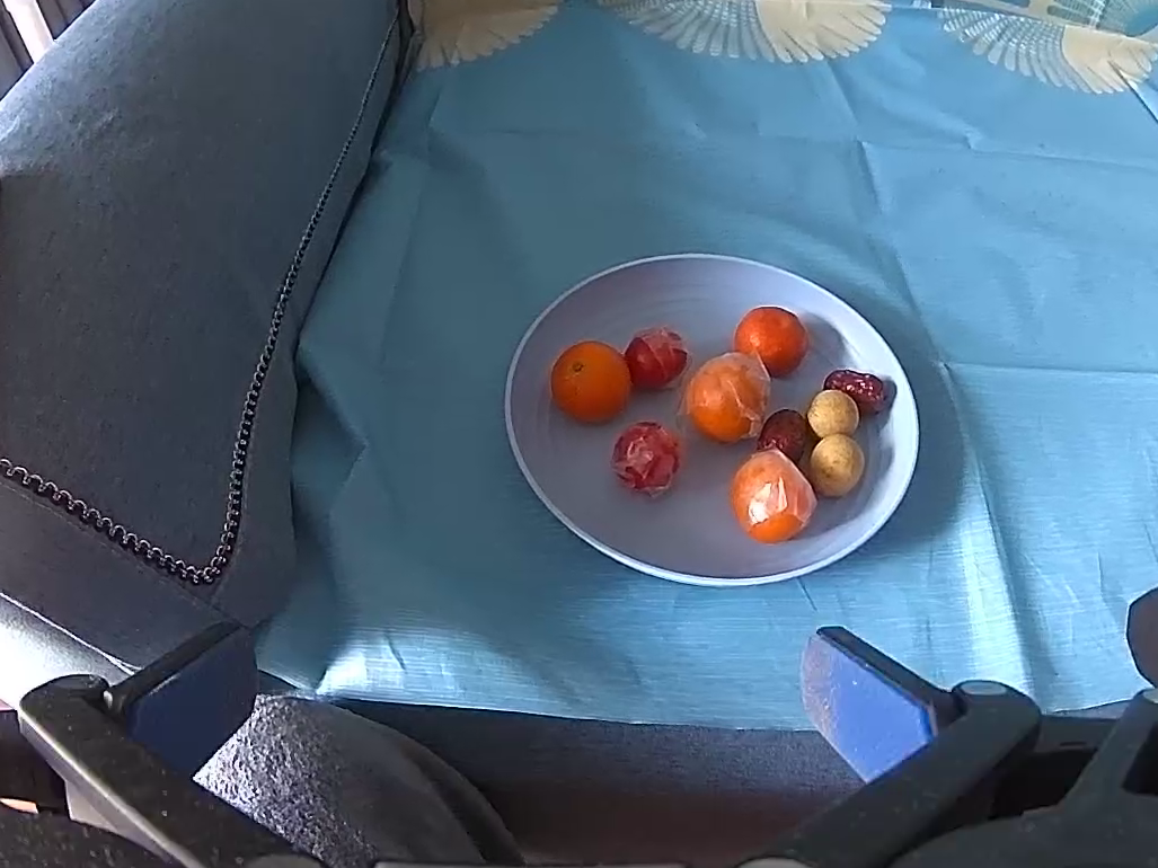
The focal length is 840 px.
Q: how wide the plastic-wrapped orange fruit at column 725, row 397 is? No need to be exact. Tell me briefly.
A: Approximately 4 cm.
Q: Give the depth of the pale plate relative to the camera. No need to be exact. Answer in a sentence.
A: That's 36 cm.
